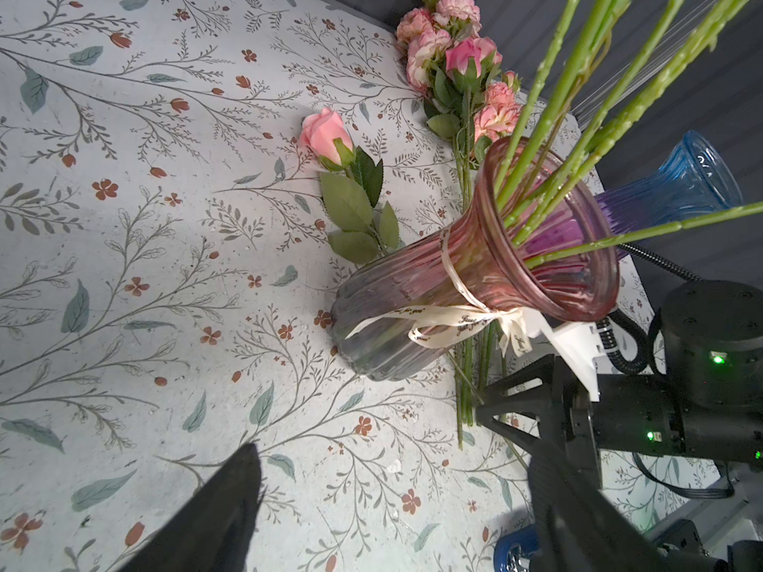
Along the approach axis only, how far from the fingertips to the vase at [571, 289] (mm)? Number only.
102
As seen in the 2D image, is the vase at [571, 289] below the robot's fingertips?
no
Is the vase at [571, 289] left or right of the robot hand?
right
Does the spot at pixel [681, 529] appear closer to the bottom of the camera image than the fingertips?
yes
